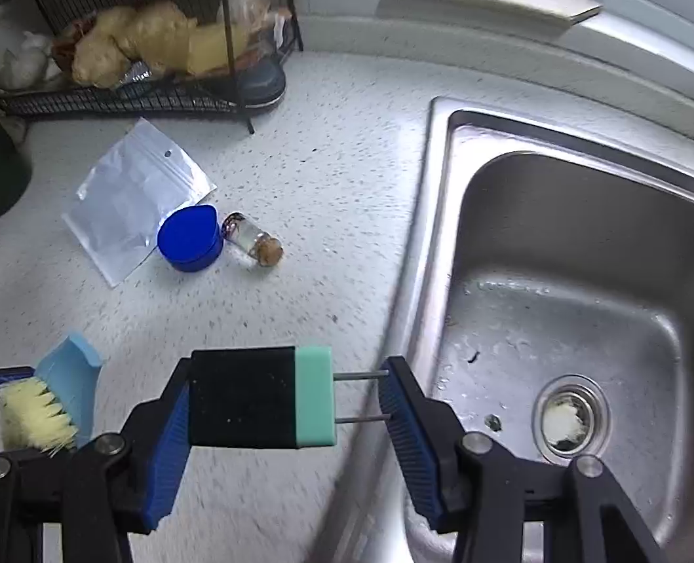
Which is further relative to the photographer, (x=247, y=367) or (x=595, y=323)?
(x=595, y=323)

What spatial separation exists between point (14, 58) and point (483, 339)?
2.160 feet

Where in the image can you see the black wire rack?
[133, 97]

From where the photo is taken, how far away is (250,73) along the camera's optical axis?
11.88 inches

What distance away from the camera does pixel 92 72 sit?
26.8 cm

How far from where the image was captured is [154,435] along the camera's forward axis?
0.08 meters

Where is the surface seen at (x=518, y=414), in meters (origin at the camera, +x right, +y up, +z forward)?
(0.189, -0.144, 0.391)

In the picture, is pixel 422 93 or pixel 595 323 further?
pixel 595 323

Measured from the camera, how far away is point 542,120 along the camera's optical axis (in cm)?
31.7

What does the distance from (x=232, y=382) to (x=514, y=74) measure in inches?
15.88

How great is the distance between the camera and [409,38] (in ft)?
1.15

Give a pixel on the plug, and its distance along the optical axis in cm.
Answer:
(261, 399), 9.9 cm

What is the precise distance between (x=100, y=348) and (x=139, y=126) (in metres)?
0.18

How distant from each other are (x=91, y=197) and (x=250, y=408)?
0.27 metres

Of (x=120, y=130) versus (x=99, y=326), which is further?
(x=120, y=130)

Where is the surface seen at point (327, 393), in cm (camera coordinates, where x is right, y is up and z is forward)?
(-0.5, -2.9, 10.2)

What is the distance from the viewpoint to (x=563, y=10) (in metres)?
0.28

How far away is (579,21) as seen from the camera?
0.935 feet

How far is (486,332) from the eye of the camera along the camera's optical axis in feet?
1.43

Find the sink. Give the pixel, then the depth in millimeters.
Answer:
[440, 182], 285 millimeters
